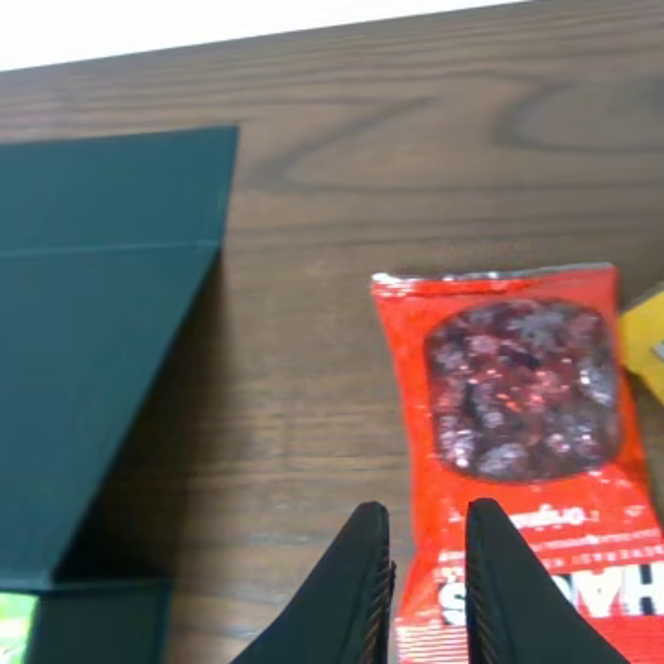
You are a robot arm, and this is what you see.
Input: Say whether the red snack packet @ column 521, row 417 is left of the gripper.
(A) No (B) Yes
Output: (A) No
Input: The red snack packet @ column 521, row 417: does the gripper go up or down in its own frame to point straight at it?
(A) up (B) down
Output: (B) down
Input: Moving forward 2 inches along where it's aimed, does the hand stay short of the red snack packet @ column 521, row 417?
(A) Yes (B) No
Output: (A) Yes
